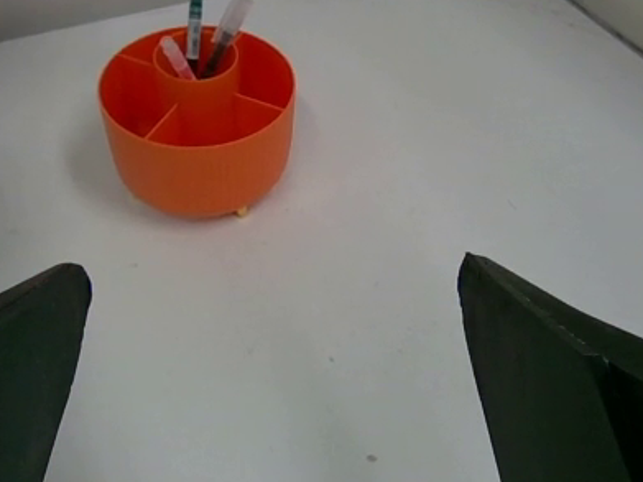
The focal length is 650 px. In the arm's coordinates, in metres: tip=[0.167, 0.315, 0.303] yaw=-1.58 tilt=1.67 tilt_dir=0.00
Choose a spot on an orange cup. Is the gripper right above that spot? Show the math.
Orange cup: at (199, 148)
Going straight down, the gripper lands: below the picture
Gap right in the picture ≈ -0.050 m
Gap up in the picture ≈ 0.242 m
Picture right, in the arm's axes = (cos(yaw), sin(yaw)) = (cos(-1.58), sin(-1.58)) = (-0.009, -1.000)
Picture up, in the arm's axes = (-sin(yaw), cos(yaw)) = (1.000, -0.009)
Move = gap right · picture right + gap up · picture up = -0.050 · (-0.009, -1.000) + 0.242 · (1.000, -0.009) = (0.242, 0.048) m
Goal = tip + move = (0.167, 0.315) + (0.242, 0.048) = (0.409, 0.363) m
Length of the move = √(0.242² + 0.048²) = 0.247 m
Lined up (within 0.02 m)? 0.247 ≥ 0.02, so no
